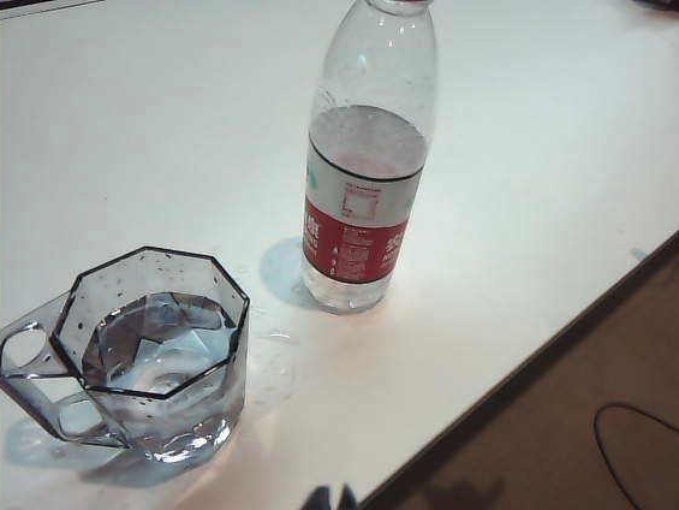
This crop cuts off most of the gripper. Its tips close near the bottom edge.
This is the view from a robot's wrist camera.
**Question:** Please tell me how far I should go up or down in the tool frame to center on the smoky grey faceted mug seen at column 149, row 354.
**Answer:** The up/down move of the end effector in its own frame that lines it up with the smoky grey faceted mug seen at column 149, row 354 is 10.3 cm down.

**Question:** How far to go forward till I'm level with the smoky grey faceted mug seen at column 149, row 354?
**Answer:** The smoky grey faceted mug seen at column 149, row 354 is 18.8 cm ahead.

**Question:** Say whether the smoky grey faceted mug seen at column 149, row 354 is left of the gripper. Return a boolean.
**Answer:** True

